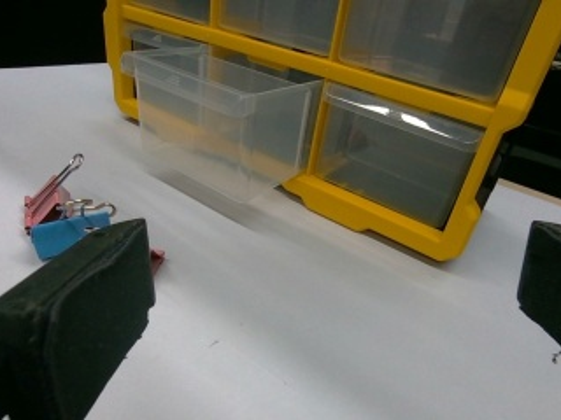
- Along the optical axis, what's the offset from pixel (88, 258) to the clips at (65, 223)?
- 6.4 inches
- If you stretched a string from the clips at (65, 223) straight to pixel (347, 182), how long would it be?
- 7.9 inches
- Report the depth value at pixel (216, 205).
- 12.3 inches
